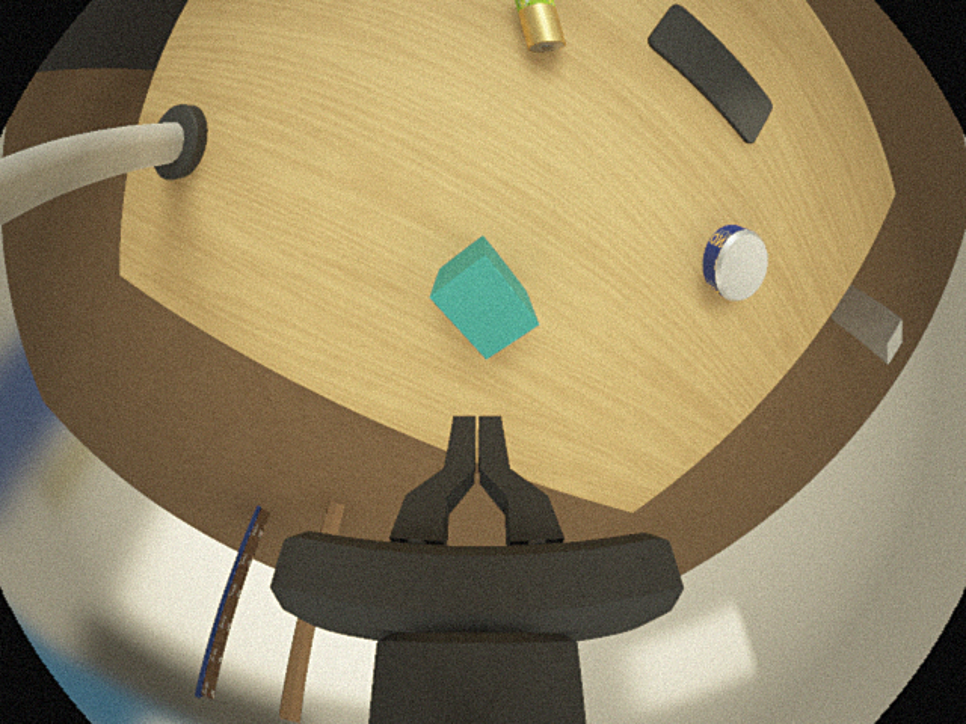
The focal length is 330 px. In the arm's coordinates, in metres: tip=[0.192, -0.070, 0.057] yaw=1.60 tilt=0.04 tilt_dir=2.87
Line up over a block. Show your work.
Block: at (483, 299)
Where the gripper would land: (476, 308)
Gap right in the image ≈ 0.006 m
Gap up in the image ≈ 0.008 m
Image right, in the arm's axes = (cos(yaw), sin(yaw)) = (cos(1.60), sin(1.60)) = (-0.029, 1.000)
Image up, in the arm's axes = (-sin(yaw), cos(yaw)) = (-1.000, -0.029)
Move = gap right * image right + gap up * image up = 0.006 * (-0.029, 1.000) + 0.008 * (-1.000, -0.029) = (-0.008, 0.006) m
New position = tip + move = (0.192, -0.070) + (-0.008, 0.006) = (0.184, -0.064) m
Distance to move = sqrt((-0.008)^2 + 0.006^2) = 0.010 m
Lined up to begin with (within 0.02 m)? 0.010 < 0.02, so yes
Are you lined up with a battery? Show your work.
Battery: at (541, 24)
Where the gripper would land: (476, 308)
Gap right in the image ≈ 0.049 m
Gap up in the image ≈ 0.240 m
Image right, in the arm's axes = (cos(yaw), sin(yaw)) = (cos(1.60), sin(1.60)) = (-0.029, 1.000)
Image up, in the arm's axes = (-sin(yaw), cos(yaw)) = (-1.000, -0.029)
Move = gap right * image right + gap up * image up = 0.049 * (-0.029, 1.000) + 0.240 * (-1.000, -0.029) = (-0.241, 0.042) m
New position = tip + move = (0.192, -0.070) + (-0.241, 0.042) = (-0.049, -0.028) m
Distance to move = sqrt((-0.241)^2 + 0.042^2) = 0.245 m
Lined up (within 0.02 m)? 0.245 >= 0.02, so no
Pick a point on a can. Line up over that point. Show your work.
Can: at (734, 261)
Where the gripper would land: (476, 308)
Gap right in the image ≈ 0.272 m
Gap up in the image ≈ 0.049 m
Image right, in the arm's axes = (cos(yaw), sin(yaw)) = (cos(1.60), sin(1.60)) = (-0.029, 1.000)
Image up, in the arm's axes = (-sin(yaw), cos(yaw)) = (-1.000, -0.029)
Move = gap right * image right + gap up * image up = 0.272 * (-0.029, 1.000) + 0.049 * (-1.000, -0.029) = (-0.057, 0.271) m
New position = tip + move = (0.192, -0.070) + (-0.057, 0.271) = (0.135, 0.201) m
Distance to move = sqrt((-0.057)^2 + 0.271^2) = 0.277 m
Lined up to begin with (within 0.02 m)? 0.277 >= 0.02, so no
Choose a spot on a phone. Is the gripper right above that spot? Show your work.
Phone: at (710, 76)
Where the gripper would land: (476, 308)
Gap right in the image ≈ 0.230 m
Gap up in the image ≈ 0.244 m
Image right, in the arm's axes = (cos(yaw), sin(yaw)) = (cos(1.60), sin(1.60)) = (-0.029, 1.000)
Image up, in the arm's axes = (-sin(yaw), cos(yaw)) = (-1.000, -0.029)
Move = gap right * image right + gap up * image up = 0.230 * (-0.029, 1.000) + 0.244 * (-1.000, -0.029) = (-0.251, 0.223) m
New position = tip + move = (0.192, -0.070) + (-0.251, 0.223) = (-0.059, 0.153) m
Distance to move = sqrt((-0.251)^2 + 0.223^2) = 0.336 m
Lined up (within 0.02 m)? 0.336 >= 0.02, so no
